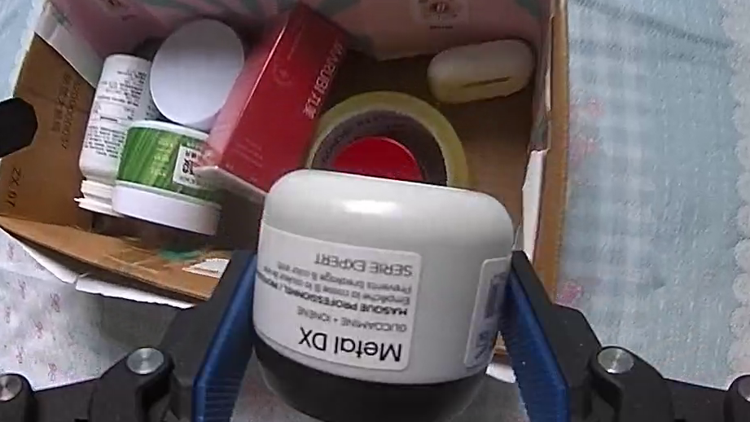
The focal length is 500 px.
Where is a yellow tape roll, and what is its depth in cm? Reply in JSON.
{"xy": [399, 116], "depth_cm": 25.8}
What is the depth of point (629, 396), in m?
0.063
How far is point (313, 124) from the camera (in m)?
0.264
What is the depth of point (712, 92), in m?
0.260
